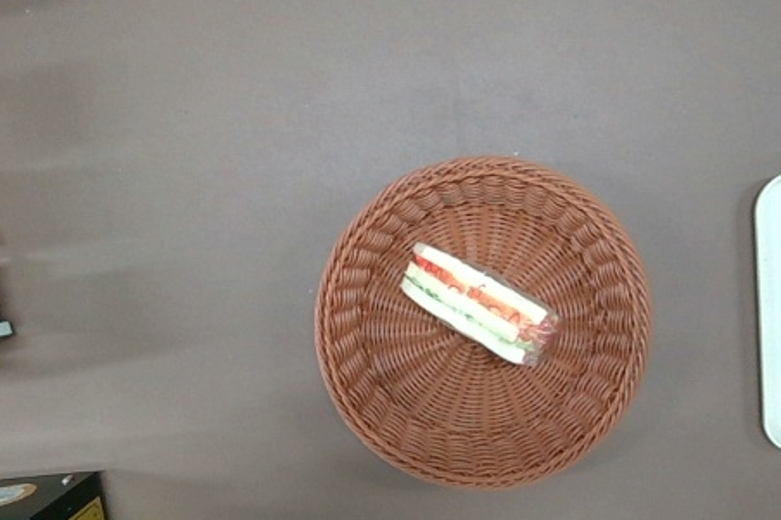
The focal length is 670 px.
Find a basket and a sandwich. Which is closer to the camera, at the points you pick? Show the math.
Basket: pixel (375, 377), depth ≈ 63.2 cm
Sandwich: pixel (477, 303), depth ≈ 53.1 cm
Compare the depths: 53.1 < 63.2
Closer: sandwich
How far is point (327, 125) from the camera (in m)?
0.61
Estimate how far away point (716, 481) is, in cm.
66.2
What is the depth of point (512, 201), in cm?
59.6
